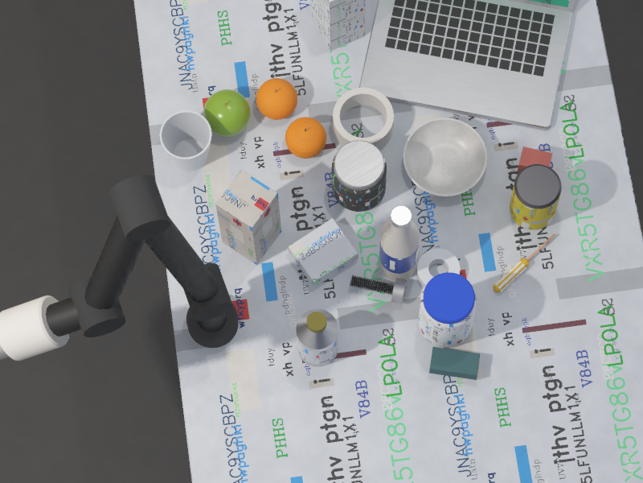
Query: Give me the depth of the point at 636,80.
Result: 432 centimetres
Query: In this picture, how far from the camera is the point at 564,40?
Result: 356 centimetres
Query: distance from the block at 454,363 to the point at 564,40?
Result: 58 centimetres
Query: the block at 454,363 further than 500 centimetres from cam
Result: no
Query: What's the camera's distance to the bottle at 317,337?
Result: 329 centimetres
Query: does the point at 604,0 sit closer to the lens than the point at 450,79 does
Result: no
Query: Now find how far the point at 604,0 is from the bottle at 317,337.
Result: 138 centimetres
